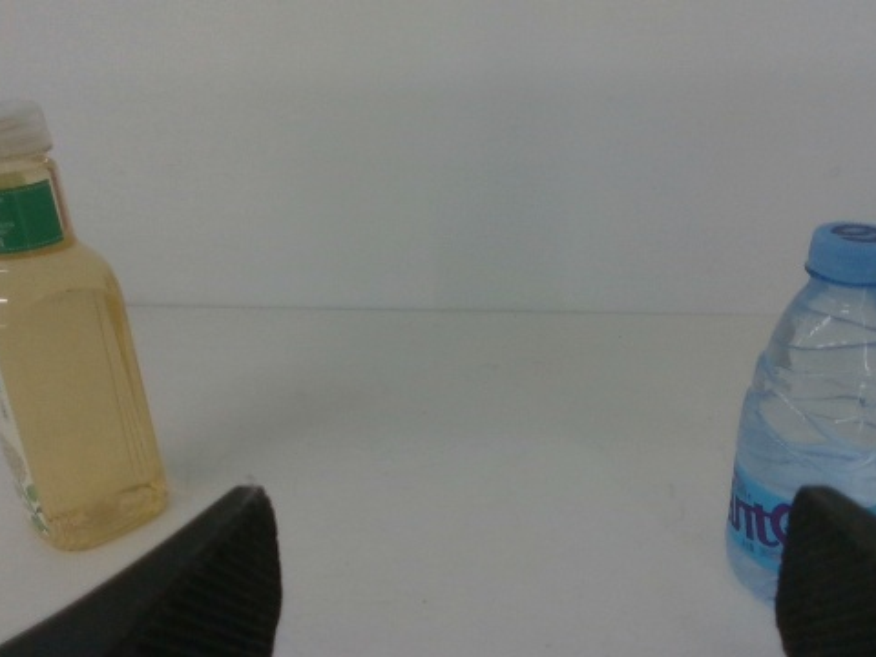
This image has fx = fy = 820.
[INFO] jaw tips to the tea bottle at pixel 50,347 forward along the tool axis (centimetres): 23
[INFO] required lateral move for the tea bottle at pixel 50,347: left
